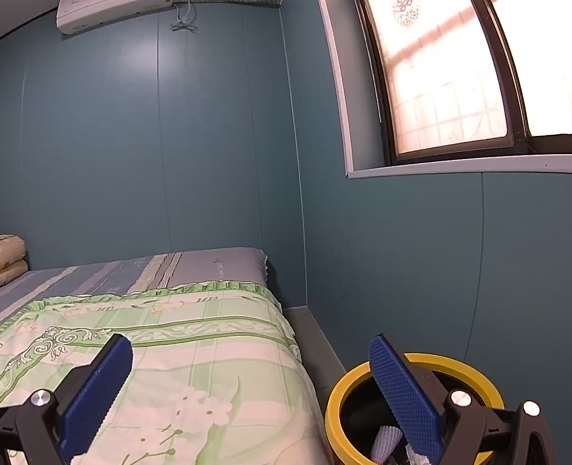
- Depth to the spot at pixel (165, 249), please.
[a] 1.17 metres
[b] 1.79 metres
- [b]
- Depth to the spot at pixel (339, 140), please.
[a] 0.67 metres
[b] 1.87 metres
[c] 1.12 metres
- [c]
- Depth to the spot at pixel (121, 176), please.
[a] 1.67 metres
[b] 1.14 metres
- [a]
